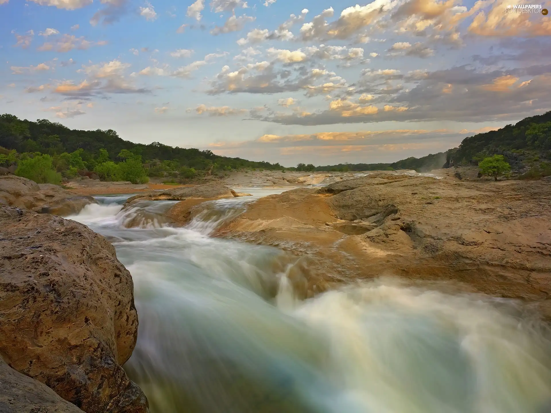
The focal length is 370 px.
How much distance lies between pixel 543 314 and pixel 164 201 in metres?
12.9

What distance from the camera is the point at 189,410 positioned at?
3461 millimetres

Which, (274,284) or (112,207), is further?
(112,207)

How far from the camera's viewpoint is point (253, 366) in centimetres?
411

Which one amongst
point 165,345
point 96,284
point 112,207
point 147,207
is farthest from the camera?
point 112,207

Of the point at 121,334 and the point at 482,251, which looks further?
the point at 482,251

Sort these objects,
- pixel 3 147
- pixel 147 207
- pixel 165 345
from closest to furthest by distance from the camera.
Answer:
pixel 165 345, pixel 147 207, pixel 3 147

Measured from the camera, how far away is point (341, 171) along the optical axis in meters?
77.1

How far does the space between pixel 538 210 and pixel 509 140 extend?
67.6m

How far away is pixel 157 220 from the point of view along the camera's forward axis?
12367mm

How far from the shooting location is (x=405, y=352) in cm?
463

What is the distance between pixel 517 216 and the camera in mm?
6355

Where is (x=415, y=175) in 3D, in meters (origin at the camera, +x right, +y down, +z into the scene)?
(4.22, -0.92, 11.12)

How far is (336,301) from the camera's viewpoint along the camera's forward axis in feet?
19.0

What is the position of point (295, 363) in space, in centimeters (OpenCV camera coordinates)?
(23, 183, 429)

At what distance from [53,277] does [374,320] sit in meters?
4.13

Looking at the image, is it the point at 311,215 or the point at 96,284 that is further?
the point at 311,215

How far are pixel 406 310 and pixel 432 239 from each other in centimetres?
166

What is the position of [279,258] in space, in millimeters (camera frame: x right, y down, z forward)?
(86, 1002, 7094)

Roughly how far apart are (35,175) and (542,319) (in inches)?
1547

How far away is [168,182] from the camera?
2228 inches

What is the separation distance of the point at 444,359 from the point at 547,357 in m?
1.21

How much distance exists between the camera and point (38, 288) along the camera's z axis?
2.57 metres
